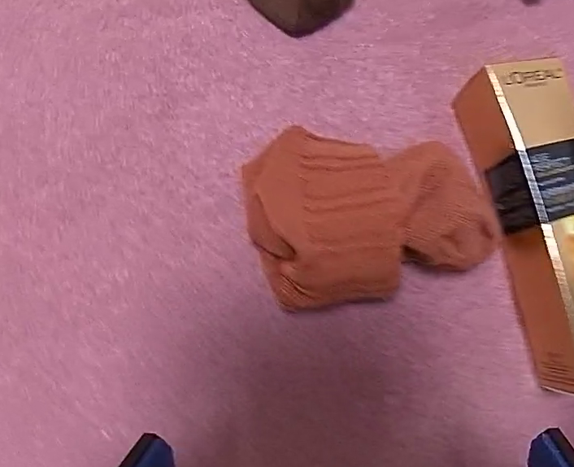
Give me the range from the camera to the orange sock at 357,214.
~150 mm.
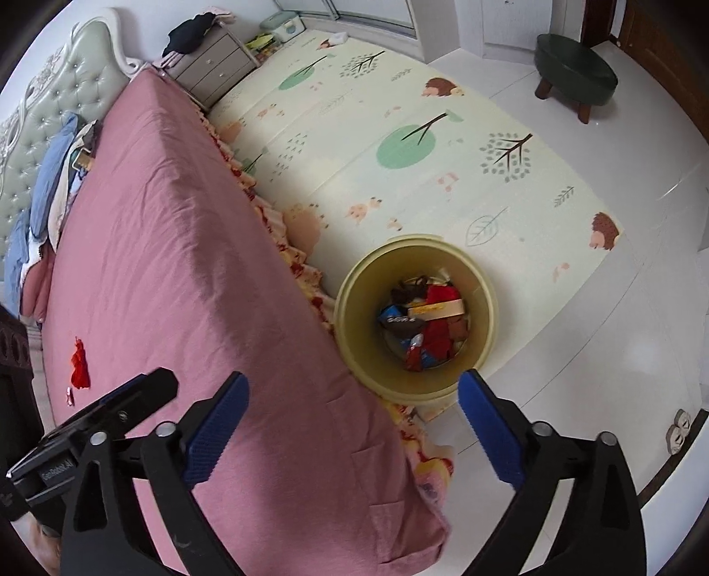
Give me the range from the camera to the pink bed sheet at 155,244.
~329 mm.
